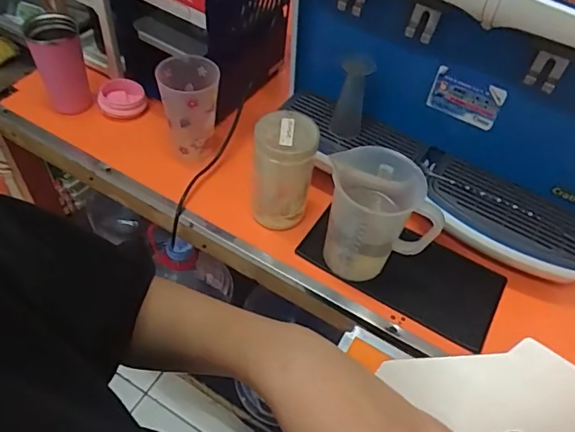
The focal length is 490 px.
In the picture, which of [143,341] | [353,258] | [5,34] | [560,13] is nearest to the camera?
[143,341]

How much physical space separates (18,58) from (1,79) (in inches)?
2.13

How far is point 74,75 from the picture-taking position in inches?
35.44

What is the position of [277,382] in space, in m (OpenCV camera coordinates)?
(-0.006, 0.090, 0.264)

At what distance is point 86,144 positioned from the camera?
32.99 inches

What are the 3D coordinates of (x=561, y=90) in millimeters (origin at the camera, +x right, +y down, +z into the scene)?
(347, -159, 616)

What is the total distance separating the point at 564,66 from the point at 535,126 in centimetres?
12.0

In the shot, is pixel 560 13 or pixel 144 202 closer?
pixel 560 13

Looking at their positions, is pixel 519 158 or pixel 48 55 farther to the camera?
pixel 48 55

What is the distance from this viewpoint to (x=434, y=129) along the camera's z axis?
77.6 centimetres

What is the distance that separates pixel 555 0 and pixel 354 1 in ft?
0.87

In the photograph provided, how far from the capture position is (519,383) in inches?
11.37

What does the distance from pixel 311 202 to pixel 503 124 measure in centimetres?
31.5

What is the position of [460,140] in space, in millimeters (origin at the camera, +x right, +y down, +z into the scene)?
(275, -120, 772)

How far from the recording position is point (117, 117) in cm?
87.9

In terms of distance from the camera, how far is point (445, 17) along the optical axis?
0.61 meters

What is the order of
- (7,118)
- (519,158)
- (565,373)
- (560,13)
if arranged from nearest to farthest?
(565,373)
(560,13)
(519,158)
(7,118)

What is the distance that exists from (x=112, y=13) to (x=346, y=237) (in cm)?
57.3

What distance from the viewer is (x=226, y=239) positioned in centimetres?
75.6

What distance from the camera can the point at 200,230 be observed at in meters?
0.78

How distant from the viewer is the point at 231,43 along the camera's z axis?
807 millimetres

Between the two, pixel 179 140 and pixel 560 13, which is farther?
pixel 179 140

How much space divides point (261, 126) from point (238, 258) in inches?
8.45
